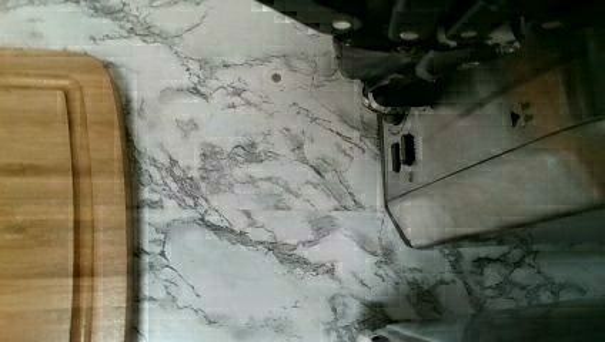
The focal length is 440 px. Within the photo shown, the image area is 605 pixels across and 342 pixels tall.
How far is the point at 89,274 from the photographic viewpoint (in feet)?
0.737

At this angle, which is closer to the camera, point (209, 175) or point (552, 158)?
point (552, 158)

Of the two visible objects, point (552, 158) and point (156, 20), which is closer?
point (552, 158)

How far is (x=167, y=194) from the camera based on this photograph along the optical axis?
258mm

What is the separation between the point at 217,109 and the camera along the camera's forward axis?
0.900ft

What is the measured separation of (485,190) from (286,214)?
132 mm

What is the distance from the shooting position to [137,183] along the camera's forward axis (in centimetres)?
25.6

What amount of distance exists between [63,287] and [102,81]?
11.1cm

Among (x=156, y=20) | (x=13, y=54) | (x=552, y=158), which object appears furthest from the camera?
(x=156, y=20)

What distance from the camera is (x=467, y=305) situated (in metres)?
0.274

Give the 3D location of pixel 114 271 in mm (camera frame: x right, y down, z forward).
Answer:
(-100, 54, 227)

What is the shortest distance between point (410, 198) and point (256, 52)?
0.140 meters

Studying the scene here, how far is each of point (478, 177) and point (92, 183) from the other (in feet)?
0.628

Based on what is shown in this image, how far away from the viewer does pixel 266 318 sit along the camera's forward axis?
0.827ft

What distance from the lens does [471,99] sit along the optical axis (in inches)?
6.55

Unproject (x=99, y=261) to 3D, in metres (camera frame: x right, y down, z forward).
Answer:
(-0.108, 0.049, 0.227)

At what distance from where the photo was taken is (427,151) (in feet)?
0.665

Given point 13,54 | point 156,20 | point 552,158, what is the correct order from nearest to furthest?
1. point 552,158
2. point 13,54
3. point 156,20

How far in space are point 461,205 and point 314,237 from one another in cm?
10.7

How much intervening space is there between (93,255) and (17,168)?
0.060m

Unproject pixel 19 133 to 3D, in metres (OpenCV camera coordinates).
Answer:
(-0.153, -0.017, 0.233)

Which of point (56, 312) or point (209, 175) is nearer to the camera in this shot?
point (56, 312)

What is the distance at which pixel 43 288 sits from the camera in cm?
21.9
